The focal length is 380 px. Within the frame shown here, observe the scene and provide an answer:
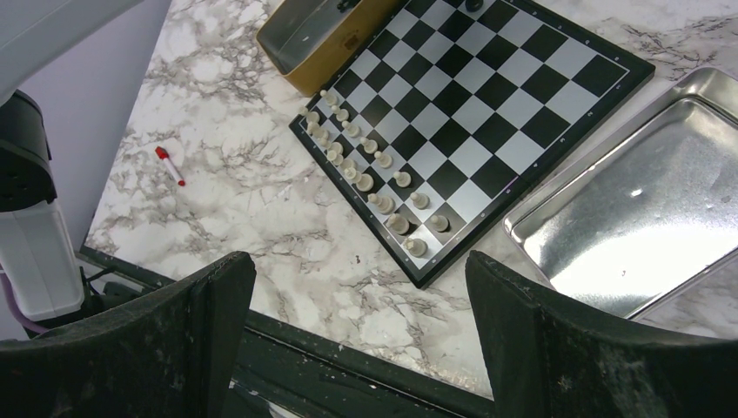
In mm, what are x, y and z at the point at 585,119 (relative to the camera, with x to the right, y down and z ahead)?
(190, -81, 333)

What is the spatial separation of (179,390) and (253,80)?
567 mm

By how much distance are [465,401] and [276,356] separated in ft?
0.729

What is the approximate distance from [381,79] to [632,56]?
0.249m

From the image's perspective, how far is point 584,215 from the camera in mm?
324

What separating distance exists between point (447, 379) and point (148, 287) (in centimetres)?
47.9

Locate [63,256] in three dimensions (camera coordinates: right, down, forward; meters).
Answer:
(-0.333, 0.049, 0.403)

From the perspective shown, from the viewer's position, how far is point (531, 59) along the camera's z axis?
36.8 cm

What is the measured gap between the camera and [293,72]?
0.474 meters

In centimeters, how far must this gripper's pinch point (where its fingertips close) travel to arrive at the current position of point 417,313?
24.8

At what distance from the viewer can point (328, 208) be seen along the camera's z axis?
0.459 m

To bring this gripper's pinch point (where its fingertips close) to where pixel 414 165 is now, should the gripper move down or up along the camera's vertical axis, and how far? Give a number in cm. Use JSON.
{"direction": "up", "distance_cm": 6.7}

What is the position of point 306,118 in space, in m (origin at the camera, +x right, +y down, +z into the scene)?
(-0.082, -0.118, 0.482)

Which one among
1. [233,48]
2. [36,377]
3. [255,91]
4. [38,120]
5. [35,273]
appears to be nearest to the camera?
[36,377]

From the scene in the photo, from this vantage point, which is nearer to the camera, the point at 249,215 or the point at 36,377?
the point at 36,377

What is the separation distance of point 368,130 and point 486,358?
0.347 metres

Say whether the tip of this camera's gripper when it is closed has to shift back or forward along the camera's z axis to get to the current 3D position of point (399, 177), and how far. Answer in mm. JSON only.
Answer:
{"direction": "forward", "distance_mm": 242}

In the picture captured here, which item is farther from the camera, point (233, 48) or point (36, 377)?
point (233, 48)

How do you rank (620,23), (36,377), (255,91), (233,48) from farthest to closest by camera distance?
(233,48) > (255,91) > (620,23) > (36,377)

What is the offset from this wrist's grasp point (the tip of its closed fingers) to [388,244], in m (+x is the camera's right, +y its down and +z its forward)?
(0.023, 0.015, 0.246)

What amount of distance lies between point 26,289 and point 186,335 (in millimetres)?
451

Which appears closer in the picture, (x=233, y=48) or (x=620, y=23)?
(x=620, y=23)

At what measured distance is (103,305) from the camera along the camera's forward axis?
52.4cm

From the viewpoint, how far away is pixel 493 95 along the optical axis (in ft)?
1.237

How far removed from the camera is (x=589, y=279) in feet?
1.021

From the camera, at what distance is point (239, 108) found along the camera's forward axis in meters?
0.585

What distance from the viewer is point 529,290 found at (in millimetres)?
98
